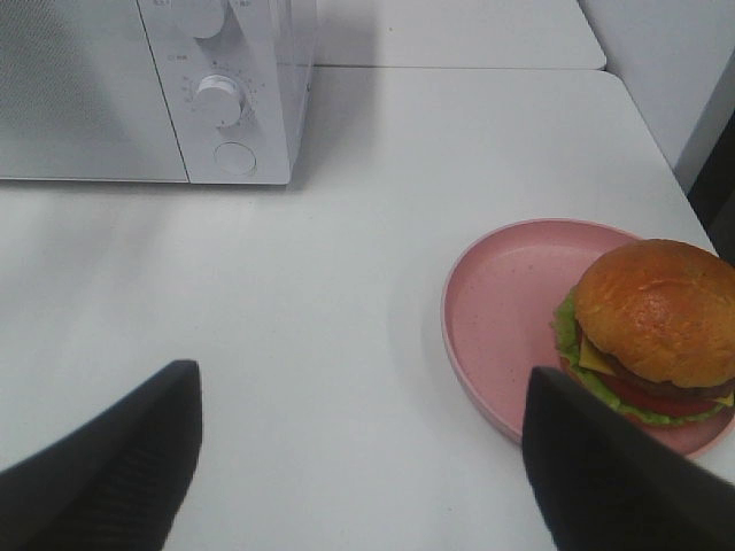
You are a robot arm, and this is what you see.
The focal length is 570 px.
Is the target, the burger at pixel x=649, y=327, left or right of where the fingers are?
Right
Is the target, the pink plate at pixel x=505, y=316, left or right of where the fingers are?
Right
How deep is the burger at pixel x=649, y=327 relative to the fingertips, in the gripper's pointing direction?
17.0 cm
